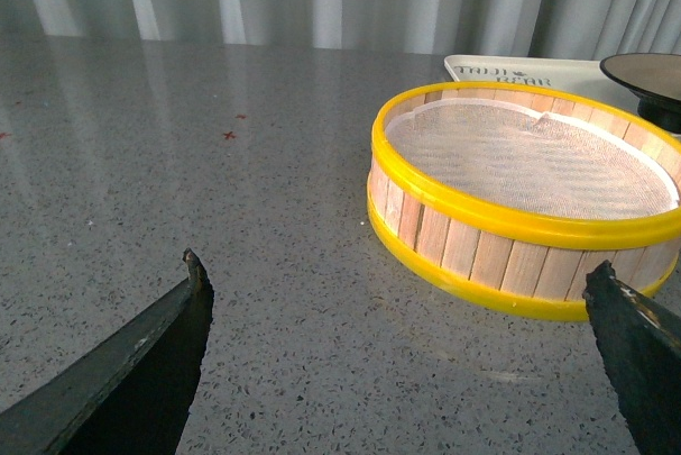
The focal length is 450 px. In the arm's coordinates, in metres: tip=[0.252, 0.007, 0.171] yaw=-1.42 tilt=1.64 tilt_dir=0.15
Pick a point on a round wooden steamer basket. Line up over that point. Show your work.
Round wooden steamer basket: at (506, 258)
Where the gripper would land: below the picture
Error right in the picture ≈ 0.076 m
Error up in the picture ≈ 0.120 m
Picture right, in the arm's axes = (cos(yaw), sin(yaw)) = (cos(-1.42), sin(-1.42)) = (0.150, -0.989)
Picture up, in the arm's axes = (-sin(yaw), cos(yaw)) = (0.989, 0.150)
Move = error right × picture right + error up × picture up = 0.076 × (0.150, -0.989) + 0.120 × (0.989, 0.150) = (0.130, -0.057) m
Target = tip + move = (0.252, 0.007) + (0.130, -0.057) = (0.382, -0.050) m
Distance to move = √(0.130² + (-0.057)²) = 0.142 m
Lined up before the move (within 0.02 m)? 0.142 ≥ 0.02, so no
